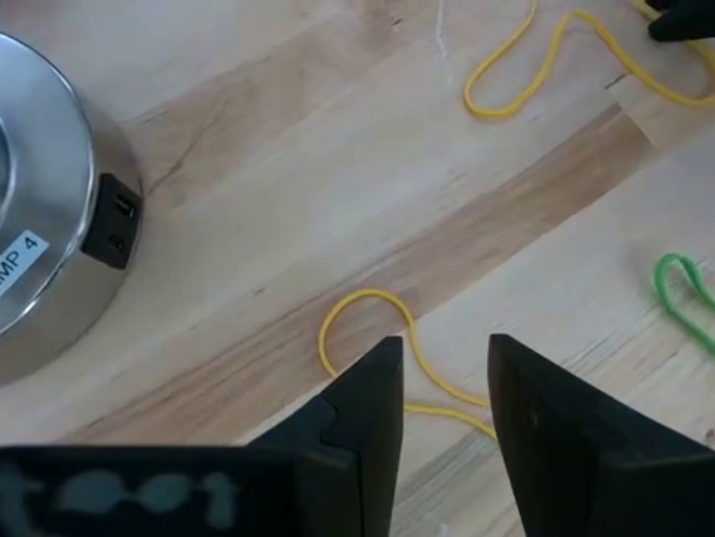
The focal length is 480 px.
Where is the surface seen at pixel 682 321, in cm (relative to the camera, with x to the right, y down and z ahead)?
(12.6, 2.0, 17.4)

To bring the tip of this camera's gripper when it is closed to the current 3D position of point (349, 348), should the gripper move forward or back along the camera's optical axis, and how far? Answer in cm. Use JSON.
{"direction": "forward", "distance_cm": 6.9}

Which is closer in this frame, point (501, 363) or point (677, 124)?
point (501, 363)

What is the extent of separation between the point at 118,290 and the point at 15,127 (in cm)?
6.1

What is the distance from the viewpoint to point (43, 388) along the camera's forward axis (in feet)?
0.583

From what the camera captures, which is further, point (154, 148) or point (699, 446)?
point (154, 148)

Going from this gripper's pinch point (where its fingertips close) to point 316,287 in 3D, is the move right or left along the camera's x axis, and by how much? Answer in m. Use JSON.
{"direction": "left", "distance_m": 0.036}

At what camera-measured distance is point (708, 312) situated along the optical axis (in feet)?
0.573

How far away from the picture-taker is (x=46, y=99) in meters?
0.169

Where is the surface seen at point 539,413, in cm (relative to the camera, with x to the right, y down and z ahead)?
(2.9, 2.3, 7.4)

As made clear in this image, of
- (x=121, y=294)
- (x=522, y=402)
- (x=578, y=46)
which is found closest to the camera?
(x=522, y=402)

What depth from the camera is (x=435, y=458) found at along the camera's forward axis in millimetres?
166

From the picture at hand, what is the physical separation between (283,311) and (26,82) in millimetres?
113

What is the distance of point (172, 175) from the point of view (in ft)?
0.647

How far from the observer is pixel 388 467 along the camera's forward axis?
0.077 m

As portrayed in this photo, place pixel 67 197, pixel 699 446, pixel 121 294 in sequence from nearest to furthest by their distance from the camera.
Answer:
pixel 699 446 → pixel 67 197 → pixel 121 294

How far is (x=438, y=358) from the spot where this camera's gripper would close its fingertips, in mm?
69

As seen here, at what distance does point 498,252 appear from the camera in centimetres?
18.4

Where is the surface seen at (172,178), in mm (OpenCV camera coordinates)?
(-72, -35, 197)

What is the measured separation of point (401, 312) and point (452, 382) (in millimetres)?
32

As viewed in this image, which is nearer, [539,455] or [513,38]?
[539,455]

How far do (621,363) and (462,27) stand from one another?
15.7cm

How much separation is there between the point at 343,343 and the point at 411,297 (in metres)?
0.031

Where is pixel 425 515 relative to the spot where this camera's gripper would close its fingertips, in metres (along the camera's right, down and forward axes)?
(0.002, 0.064, 0.054)

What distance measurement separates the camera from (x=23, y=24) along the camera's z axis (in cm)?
21.7

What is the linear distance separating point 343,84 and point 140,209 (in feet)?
0.311

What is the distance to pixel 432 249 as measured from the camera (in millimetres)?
186
